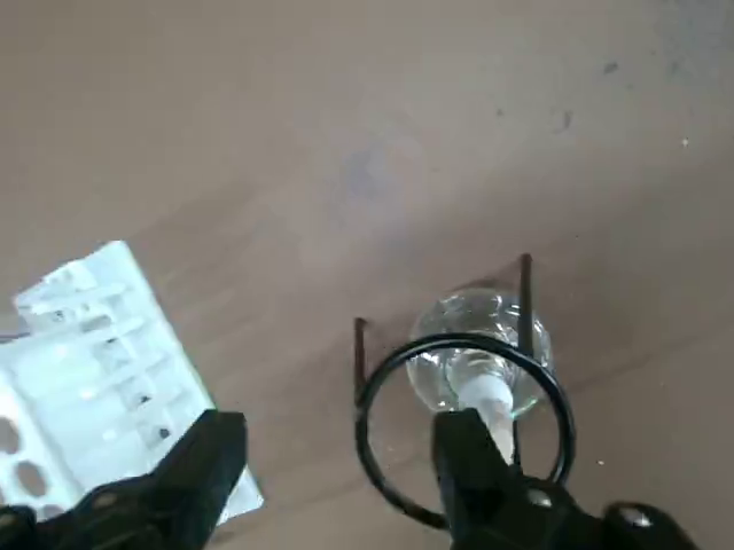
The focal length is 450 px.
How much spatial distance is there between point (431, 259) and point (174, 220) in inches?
6.97

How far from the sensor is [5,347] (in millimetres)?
244

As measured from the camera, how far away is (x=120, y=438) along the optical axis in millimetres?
315

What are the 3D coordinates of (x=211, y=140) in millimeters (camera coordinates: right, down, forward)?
(-104, -92, 290)

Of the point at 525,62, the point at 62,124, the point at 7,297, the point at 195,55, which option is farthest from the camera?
the point at 7,297

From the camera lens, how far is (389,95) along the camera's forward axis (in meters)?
0.266

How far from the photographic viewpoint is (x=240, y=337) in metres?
0.311

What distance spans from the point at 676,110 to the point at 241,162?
0.257 meters

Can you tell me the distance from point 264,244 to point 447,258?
121mm

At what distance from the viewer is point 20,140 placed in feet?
1.031

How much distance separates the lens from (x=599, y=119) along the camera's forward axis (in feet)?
0.816

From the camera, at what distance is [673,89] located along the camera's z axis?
24.0 centimetres

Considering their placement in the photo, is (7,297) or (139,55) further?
(7,297)

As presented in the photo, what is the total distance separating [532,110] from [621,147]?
5.4 centimetres

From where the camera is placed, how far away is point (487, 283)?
0.275 m

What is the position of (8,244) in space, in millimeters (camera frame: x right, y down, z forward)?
(-272, -26, 331)

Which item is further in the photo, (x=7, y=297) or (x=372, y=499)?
(x=7, y=297)

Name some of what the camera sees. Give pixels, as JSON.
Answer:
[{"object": "black wire stand", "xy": [362, 422]}, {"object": "glass burner", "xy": [479, 364]}]
